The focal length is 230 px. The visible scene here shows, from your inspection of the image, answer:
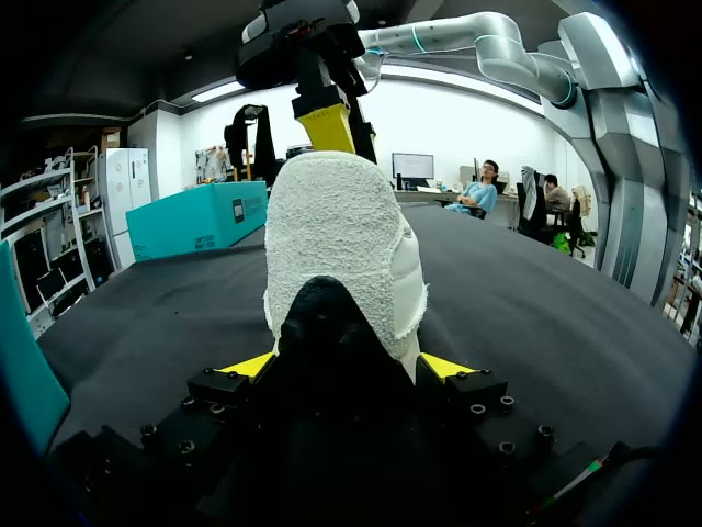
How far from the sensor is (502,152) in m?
2.857

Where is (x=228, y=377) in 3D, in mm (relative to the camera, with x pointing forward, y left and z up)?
(67, 42, -38)

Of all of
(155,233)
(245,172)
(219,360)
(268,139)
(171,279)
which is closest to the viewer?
(219,360)

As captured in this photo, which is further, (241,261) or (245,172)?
(245,172)

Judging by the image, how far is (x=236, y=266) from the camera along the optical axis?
324mm

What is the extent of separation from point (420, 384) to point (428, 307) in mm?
108

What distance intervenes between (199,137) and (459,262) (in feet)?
13.125

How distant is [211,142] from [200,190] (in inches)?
136.16

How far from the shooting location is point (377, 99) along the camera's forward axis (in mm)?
2631

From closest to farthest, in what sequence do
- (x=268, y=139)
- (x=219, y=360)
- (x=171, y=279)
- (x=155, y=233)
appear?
(x=219, y=360) < (x=171, y=279) < (x=155, y=233) < (x=268, y=139)

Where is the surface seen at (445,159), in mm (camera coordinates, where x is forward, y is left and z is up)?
(2948, -1432, 1625)

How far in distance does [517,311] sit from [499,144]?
410.6 centimetres

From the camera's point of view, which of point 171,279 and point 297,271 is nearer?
point 297,271

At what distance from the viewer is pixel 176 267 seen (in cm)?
34.1

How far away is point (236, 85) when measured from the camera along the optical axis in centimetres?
209.6

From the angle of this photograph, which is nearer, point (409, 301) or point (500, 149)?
point (409, 301)

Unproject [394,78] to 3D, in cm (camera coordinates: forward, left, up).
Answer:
(248.9, -66.0, 279.0)

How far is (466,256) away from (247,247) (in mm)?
378

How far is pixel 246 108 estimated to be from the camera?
1.768 meters

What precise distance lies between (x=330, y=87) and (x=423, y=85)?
148.99 inches

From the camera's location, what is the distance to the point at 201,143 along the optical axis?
2676mm

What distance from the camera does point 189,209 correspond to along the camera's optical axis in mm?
377

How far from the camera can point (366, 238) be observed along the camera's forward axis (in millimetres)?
73
